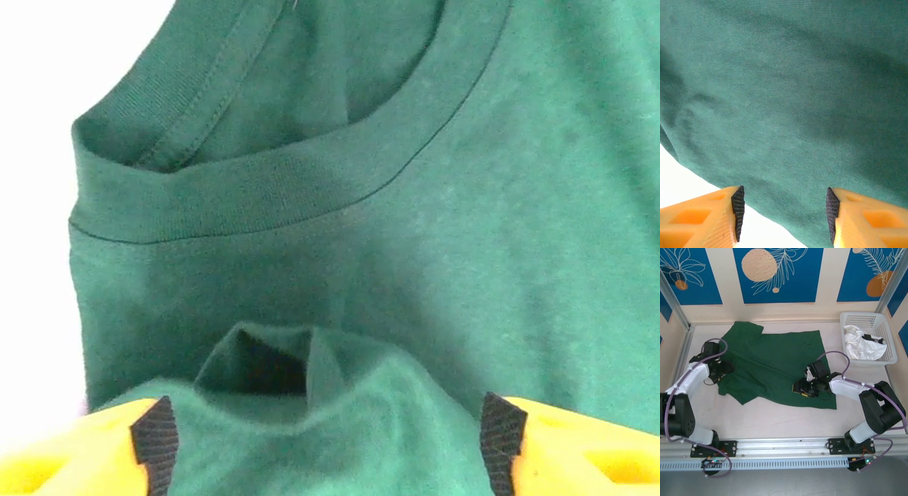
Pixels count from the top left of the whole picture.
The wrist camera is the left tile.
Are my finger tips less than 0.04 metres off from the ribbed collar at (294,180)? nope
